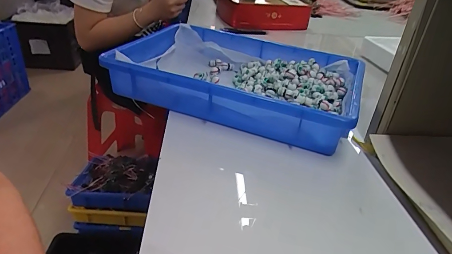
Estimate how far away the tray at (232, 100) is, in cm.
53.9
